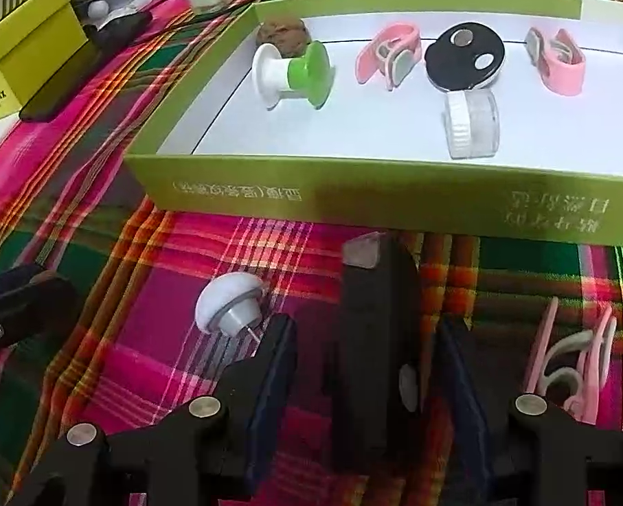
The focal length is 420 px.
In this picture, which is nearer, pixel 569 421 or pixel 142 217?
pixel 569 421

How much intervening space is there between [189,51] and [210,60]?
0.114 meters

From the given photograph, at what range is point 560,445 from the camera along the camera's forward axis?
62 millimetres

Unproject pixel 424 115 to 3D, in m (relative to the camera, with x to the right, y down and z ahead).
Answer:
(0.052, -0.064, 0.185)

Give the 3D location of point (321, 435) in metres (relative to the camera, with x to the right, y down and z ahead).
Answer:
(0.002, 0.055, 0.118)

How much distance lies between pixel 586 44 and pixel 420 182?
16.4 centimetres

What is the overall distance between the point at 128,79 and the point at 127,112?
0.058 m

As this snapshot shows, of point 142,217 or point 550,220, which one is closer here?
point 550,220

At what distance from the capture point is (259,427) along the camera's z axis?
0.079 metres

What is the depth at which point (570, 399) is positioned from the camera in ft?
0.330

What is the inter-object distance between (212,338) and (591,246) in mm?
140

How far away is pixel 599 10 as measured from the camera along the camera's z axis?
164 mm

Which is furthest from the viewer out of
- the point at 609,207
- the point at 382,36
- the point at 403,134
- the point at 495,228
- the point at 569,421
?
the point at 382,36

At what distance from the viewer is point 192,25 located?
1.120 ft

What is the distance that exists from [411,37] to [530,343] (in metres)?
0.166

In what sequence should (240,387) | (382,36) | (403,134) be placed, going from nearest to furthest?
(240,387) < (403,134) < (382,36)

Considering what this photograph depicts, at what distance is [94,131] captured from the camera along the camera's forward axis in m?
0.268

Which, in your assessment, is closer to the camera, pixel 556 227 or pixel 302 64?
pixel 556 227

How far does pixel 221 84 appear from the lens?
0.223m

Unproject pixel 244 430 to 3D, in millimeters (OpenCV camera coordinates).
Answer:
(-13, 34, 76)

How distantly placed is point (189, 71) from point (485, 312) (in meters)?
0.178

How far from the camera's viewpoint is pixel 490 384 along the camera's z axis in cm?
8.4

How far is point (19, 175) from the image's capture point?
0.878ft
